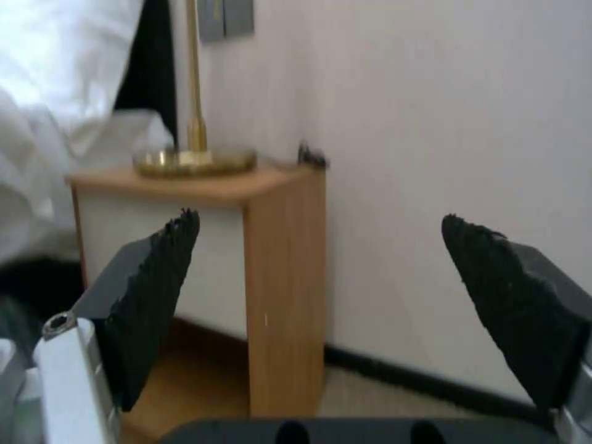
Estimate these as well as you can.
How far is the spot at pixel (361, 129) from where the picture was taken?
(A) 71cm
(B) 43cm
-> A
How far is the spot at pixel (254, 170) from where the picture was taken?
(A) 101cm
(B) 57cm
-> B
How far is the spot at pixel (101, 99) from where the picture was taken?
(A) 32cm
(B) 68cm
-> B
